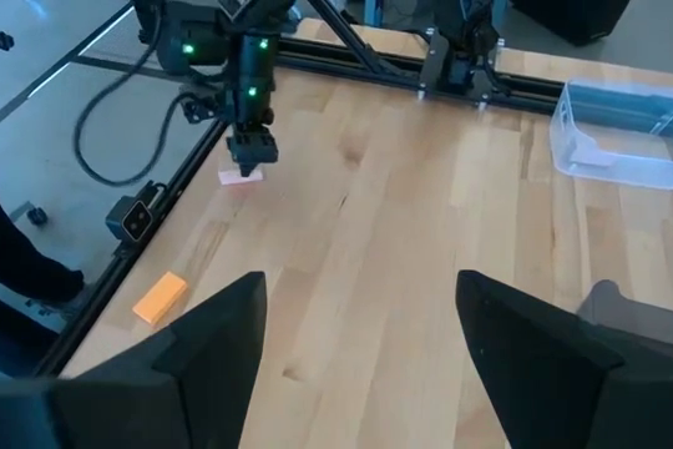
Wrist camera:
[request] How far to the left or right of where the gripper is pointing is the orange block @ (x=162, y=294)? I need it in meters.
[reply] 0.215 m left.
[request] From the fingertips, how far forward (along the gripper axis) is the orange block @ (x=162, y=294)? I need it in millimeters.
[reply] Still 335 mm.
